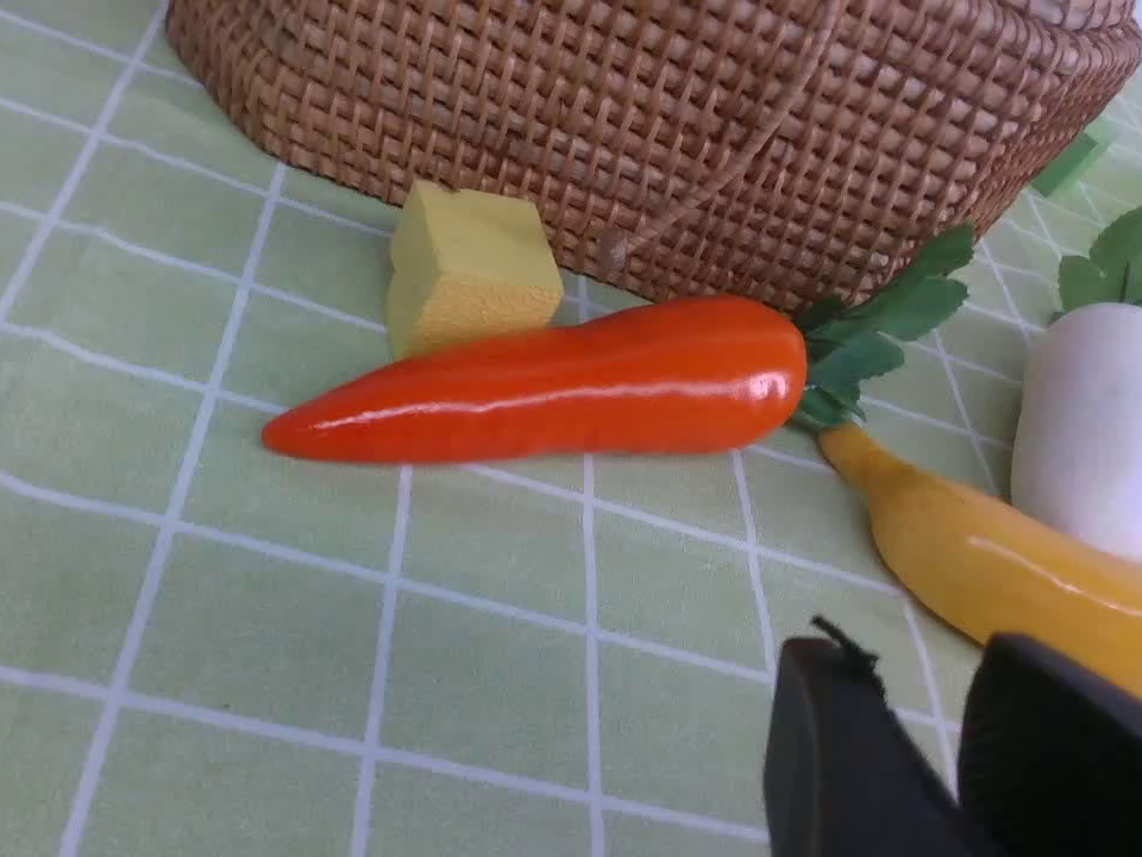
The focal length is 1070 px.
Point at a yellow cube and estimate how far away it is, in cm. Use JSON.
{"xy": [475, 287], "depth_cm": 25.9}
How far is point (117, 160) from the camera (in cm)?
28.9
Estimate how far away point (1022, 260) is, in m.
0.473
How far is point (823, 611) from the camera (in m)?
0.288
